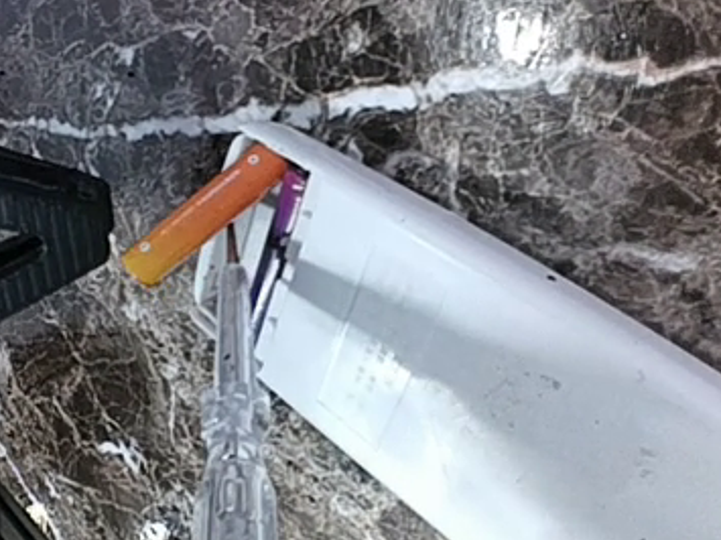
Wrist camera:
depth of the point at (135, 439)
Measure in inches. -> 8.7
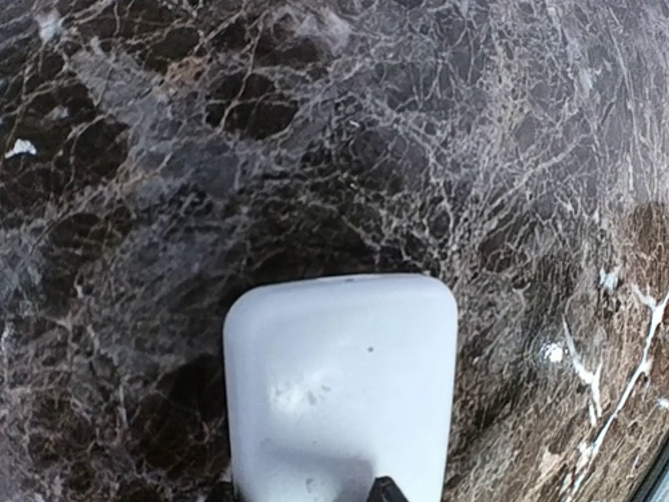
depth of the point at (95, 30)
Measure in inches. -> 2.9
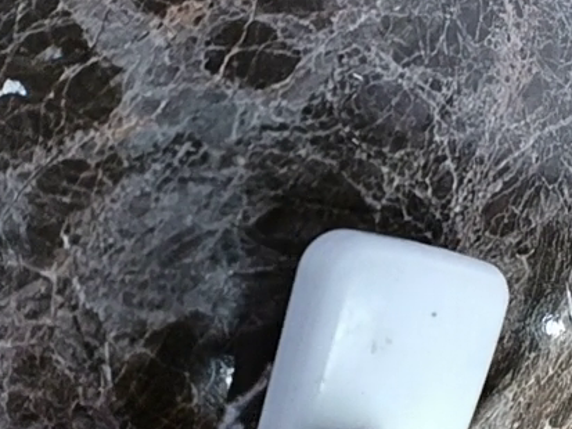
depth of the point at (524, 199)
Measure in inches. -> 5.1
